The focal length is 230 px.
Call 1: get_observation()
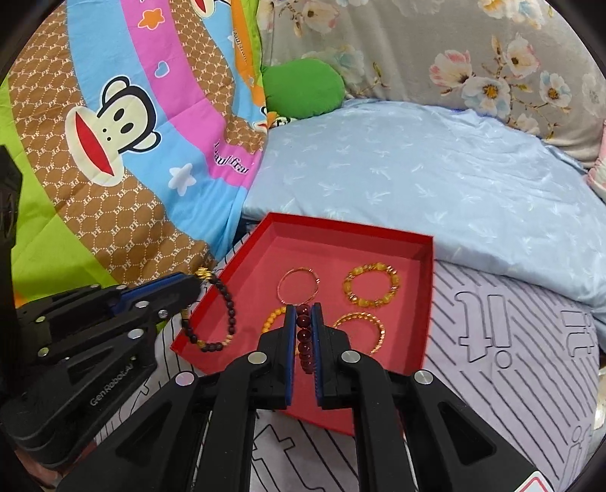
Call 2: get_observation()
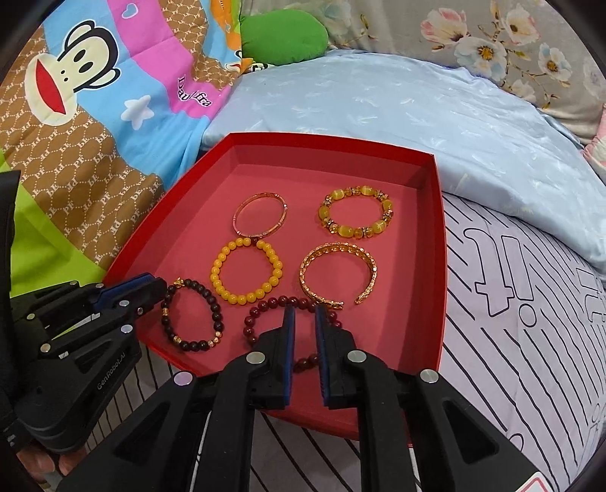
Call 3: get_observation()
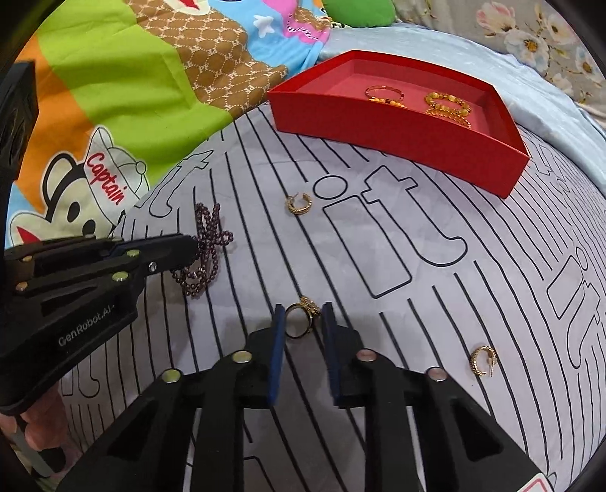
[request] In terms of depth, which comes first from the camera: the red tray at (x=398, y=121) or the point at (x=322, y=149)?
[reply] red tray at (x=398, y=121)
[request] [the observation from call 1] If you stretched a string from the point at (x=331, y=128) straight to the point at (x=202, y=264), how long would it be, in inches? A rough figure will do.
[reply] 21
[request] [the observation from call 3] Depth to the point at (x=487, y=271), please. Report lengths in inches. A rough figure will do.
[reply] 5
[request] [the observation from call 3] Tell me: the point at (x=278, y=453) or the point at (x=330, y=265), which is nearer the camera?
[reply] point at (x=278, y=453)
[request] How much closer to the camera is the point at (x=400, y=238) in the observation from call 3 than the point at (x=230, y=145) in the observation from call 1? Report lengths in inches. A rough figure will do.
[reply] 14
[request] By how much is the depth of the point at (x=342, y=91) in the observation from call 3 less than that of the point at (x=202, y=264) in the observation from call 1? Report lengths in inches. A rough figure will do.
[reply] 4
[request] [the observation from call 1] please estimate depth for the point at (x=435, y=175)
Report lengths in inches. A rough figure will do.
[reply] 15
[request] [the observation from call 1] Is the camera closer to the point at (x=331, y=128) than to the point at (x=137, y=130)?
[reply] no
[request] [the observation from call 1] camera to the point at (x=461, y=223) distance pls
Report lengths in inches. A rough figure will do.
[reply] 11
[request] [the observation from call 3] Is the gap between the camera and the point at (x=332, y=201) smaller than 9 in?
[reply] yes
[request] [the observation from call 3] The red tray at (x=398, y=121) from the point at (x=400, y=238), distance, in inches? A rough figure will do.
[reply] 4
